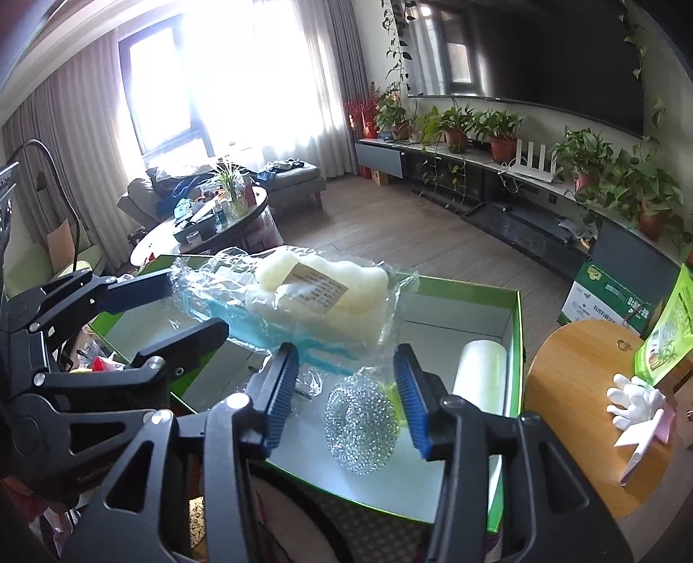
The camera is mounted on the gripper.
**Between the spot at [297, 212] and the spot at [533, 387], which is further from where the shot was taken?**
The spot at [297, 212]

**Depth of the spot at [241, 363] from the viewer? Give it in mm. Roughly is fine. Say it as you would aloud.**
Two hundred seventy-one millimetres

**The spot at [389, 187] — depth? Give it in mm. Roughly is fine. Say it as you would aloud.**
Two thousand one hundred sixteen millimetres

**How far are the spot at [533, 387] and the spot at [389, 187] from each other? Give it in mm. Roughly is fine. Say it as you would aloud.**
Two thousand forty-nine millimetres

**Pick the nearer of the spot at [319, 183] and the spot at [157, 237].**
The spot at [157, 237]

